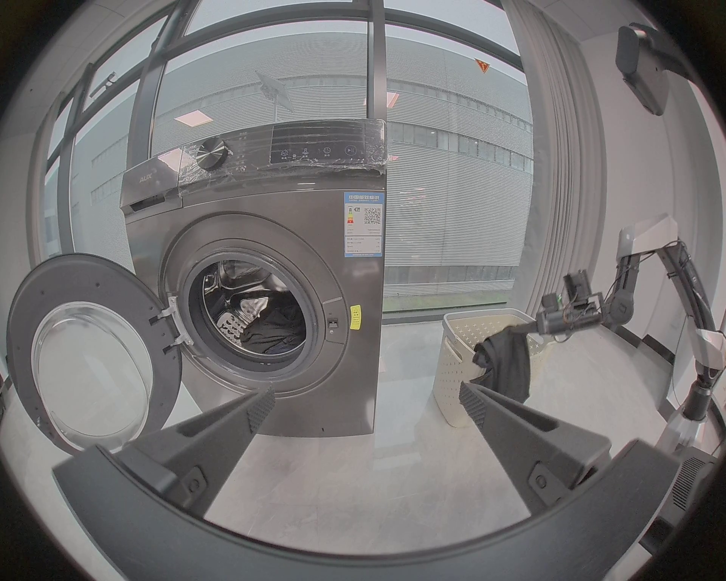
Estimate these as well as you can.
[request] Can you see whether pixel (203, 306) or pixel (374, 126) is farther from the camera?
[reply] pixel (203, 306)
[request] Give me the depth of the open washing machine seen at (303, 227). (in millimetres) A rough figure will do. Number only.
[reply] 315
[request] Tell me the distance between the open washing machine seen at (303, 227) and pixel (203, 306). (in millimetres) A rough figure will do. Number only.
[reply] 362
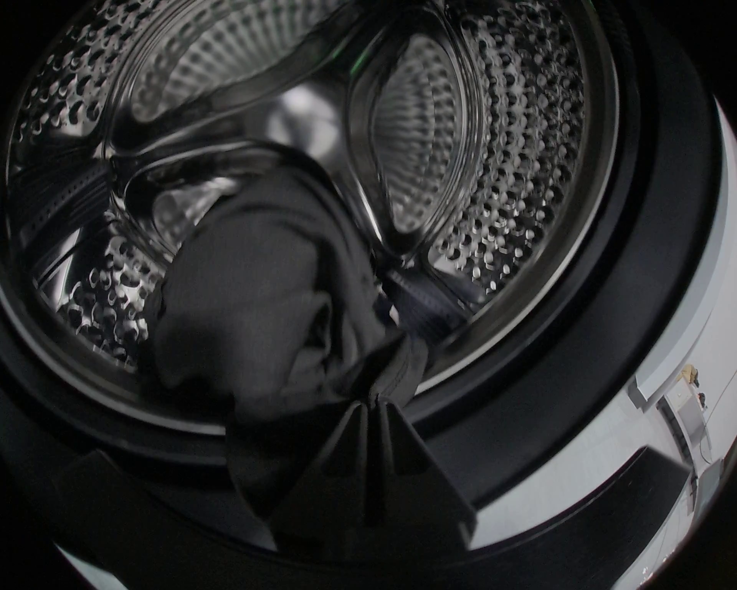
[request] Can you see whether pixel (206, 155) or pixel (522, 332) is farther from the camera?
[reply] pixel (206, 155)
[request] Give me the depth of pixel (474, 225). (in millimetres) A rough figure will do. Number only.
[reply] 262
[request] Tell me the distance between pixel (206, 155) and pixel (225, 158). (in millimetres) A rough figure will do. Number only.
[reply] 24
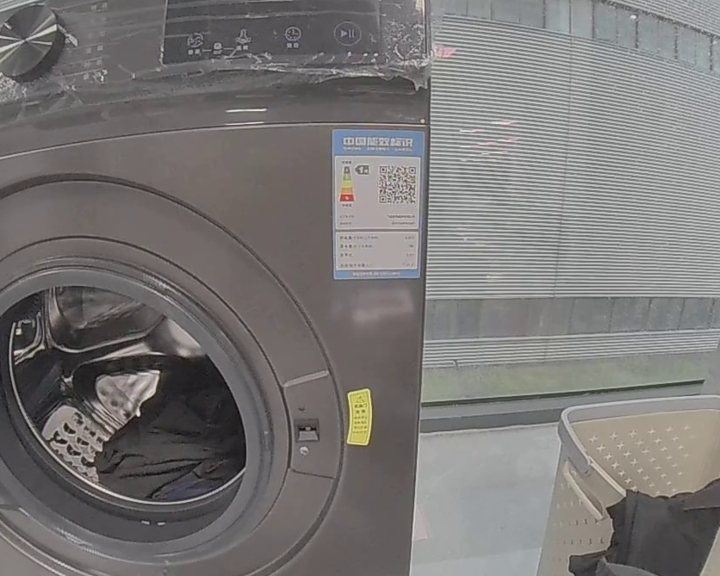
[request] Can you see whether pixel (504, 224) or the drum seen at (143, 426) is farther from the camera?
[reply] pixel (504, 224)
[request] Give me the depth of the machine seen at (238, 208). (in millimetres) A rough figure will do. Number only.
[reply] 326
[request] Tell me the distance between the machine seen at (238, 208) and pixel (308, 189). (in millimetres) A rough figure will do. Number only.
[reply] 53
